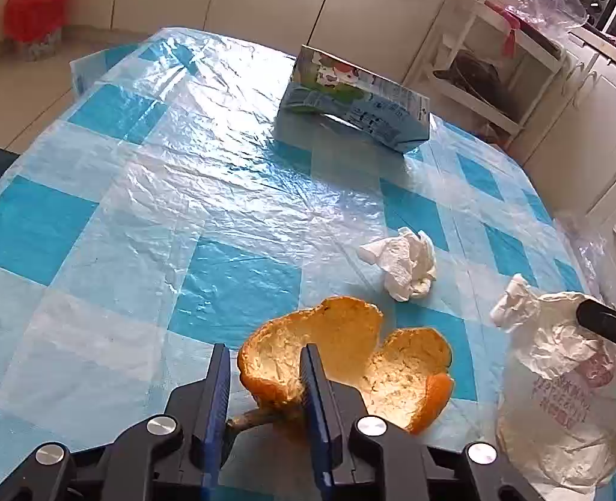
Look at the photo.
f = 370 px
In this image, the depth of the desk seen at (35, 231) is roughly 14.1 cm.
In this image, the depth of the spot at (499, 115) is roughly 104.7 cm.
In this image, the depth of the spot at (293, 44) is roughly 116.1 cm.
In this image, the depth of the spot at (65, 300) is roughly 12.9 cm.
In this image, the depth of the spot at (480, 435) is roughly 16.6 cm.
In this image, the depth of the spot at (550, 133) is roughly 94.0 cm.
